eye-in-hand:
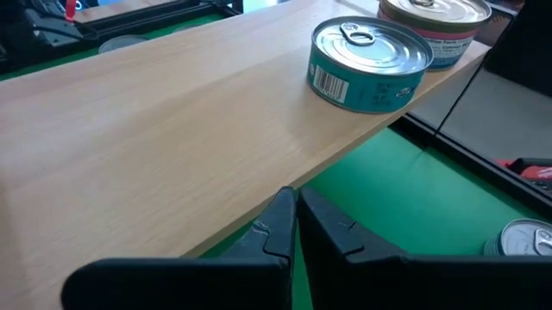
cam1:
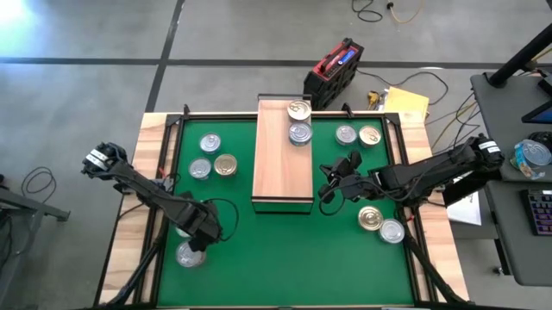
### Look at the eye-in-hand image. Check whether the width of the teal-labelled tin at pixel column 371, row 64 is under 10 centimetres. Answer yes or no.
Yes

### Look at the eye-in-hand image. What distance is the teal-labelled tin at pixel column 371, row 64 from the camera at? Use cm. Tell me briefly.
Roughly 18.3 centimetres.

